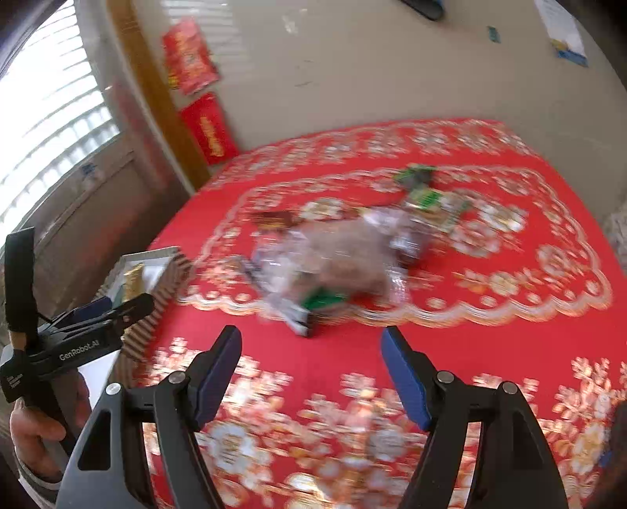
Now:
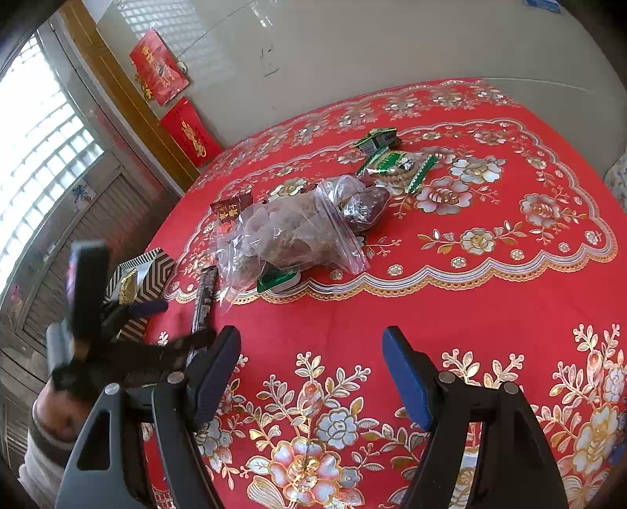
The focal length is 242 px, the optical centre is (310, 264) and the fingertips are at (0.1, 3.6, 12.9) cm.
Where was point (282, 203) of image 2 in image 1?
[338, 227]
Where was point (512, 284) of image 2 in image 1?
[529, 324]
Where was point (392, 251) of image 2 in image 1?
[431, 285]
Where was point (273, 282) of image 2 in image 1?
[323, 304]
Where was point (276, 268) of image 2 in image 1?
[328, 290]
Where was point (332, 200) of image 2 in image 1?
[384, 231]
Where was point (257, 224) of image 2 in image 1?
[316, 244]
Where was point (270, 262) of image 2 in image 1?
[325, 284]
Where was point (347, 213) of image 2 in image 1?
[397, 245]
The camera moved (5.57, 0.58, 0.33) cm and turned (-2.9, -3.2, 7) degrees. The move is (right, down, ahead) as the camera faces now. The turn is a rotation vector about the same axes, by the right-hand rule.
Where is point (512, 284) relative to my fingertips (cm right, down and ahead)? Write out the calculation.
Same point in image 1: (529, 324)
Lens distortion: too large to triangulate
Depth by eye ≈ 12.5 cm
Right of the camera ≈ 14.2 cm
Down from the camera ≈ 1.4 cm
Offset = (right, down, depth) − fingertips = (14.2, 1.4, 12.5) − (0.1, 3.6, 12.9) = (14.1, -2.2, -0.4) cm
Between the fingers? no
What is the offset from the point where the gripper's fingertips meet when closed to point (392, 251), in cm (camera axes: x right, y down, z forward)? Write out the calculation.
Same point in image 1: (431, 285)
Lens distortion: too large to triangulate
Depth by eye ≈ 19.2 cm
Right of the camera ≈ 6.7 cm
Down from the camera ≈ -1.1 cm
Offset = (right, down, depth) − fingertips = (6.7, -1.1, 19.2) − (0.1, 3.6, 12.9) = (6.6, -4.7, 6.3) cm
Between the fingers? no
